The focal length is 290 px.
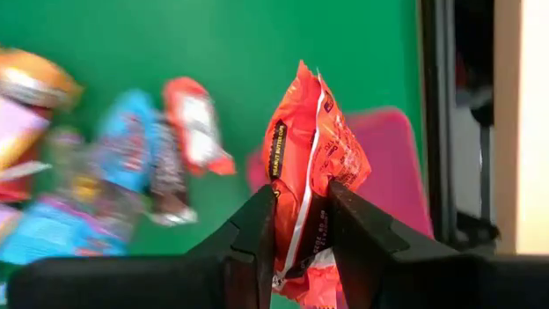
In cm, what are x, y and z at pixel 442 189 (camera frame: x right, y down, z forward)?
(18.3, 3.8, 31.3)

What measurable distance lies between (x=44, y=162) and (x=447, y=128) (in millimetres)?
354

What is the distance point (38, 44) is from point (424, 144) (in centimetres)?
34.7

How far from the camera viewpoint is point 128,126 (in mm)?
189

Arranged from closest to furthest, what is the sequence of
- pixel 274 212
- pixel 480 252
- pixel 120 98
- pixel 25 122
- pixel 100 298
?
pixel 100 298
pixel 274 212
pixel 25 122
pixel 120 98
pixel 480 252

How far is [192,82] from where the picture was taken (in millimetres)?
212

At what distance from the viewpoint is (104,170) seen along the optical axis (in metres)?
0.18

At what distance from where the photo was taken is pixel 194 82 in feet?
0.70

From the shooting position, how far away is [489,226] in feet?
1.10

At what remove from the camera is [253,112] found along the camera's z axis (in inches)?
9.51

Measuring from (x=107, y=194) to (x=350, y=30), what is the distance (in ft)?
0.79

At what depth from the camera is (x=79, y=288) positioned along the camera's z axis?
1.38 inches

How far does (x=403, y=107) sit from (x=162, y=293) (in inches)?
11.89

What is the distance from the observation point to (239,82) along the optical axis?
0.23m

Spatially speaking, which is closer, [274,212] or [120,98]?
[274,212]

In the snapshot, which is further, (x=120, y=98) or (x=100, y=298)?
(x=120, y=98)

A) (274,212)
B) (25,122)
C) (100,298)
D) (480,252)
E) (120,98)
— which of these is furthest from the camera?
(480,252)

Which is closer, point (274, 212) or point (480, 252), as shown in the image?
point (274, 212)

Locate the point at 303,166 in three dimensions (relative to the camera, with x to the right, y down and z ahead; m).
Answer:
(0.009, 0.004, 0.095)

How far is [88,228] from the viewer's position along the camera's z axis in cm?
20.5

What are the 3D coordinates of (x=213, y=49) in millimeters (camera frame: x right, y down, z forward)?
(-48, -82, 223)

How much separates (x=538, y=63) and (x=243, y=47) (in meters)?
0.33

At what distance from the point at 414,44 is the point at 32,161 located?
0.33m
